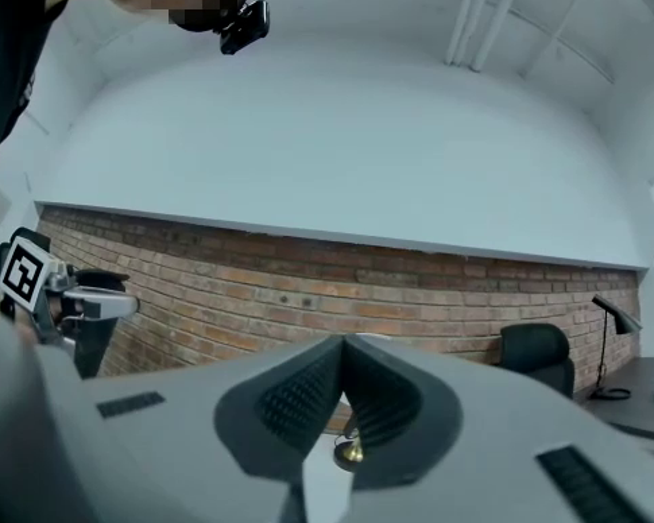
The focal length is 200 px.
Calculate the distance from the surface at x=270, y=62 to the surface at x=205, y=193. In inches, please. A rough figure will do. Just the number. 38
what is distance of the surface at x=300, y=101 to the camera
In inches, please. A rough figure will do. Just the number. 31
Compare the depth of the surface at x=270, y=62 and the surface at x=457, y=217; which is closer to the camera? surface at x=457, y=217
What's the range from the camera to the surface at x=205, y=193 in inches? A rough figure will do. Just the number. 28
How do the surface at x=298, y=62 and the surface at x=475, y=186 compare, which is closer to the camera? surface at x=475, y=186
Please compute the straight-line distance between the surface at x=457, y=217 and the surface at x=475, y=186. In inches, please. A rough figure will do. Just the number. 7
